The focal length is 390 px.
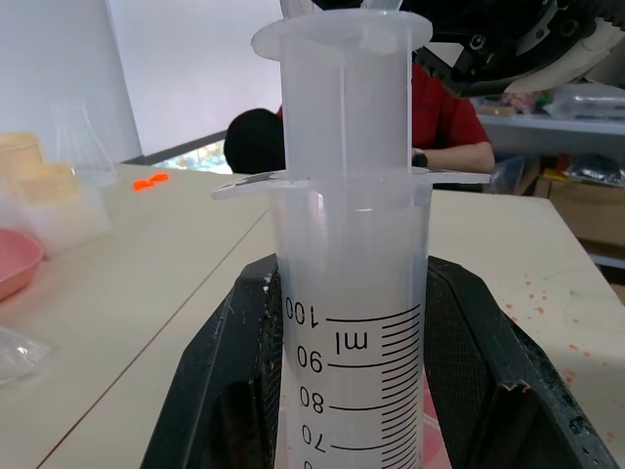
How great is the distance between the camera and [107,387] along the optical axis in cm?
27.0

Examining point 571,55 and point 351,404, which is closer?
point 351,404

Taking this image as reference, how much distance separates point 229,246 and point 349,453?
0.37 m

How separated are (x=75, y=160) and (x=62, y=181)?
168 millimetres

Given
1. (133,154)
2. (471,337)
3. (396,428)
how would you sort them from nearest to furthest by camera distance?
(471,337) < (396,428) < (133,154)

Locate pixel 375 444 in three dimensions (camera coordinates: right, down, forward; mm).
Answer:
(14, 47, 87)

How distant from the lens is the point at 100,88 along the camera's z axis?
0.86 m

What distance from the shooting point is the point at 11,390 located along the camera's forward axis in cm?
26.7

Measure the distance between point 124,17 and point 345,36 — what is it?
1057 millimetres

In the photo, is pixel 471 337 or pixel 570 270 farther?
pixel 570 270

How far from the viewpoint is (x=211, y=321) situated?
7.1 centimetres

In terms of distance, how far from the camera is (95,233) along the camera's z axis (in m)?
0.47

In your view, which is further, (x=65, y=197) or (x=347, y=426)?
(x=65, y=197)

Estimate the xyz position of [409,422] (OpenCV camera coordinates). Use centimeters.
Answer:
(2.3, 4.4, 9.1)

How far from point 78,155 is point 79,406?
450 mm

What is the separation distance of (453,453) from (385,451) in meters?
0.02

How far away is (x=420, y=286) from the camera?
0.08 m

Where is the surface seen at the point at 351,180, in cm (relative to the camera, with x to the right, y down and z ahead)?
(0.8, -1.1, 7.7)

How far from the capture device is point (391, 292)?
0.259 feet

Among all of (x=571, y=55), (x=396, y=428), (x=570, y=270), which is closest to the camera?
(x=396, y=428)

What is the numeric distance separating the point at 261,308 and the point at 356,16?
5.8cm

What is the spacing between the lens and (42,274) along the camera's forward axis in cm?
39.2

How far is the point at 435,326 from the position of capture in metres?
0.08
